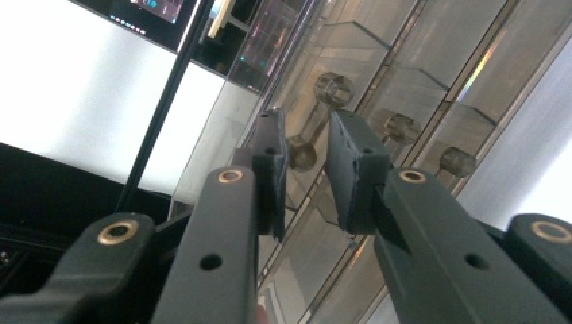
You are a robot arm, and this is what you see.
In the actual world, the point at (525, 226) is how far from the point at (390, 47) (centimetres)? Answer: 7.1 cm
Where along the depth axis is the point at (140, 137), counting from the camera (centimetres)? Answer: 98.8 cm
How far back from the lens is the point at (405, 208) (centimetres)? Answer: 6.7 cm
How far into the scene is the point at (390, 47), counting from the camera (centimetres)? Answer: 10.6 cm
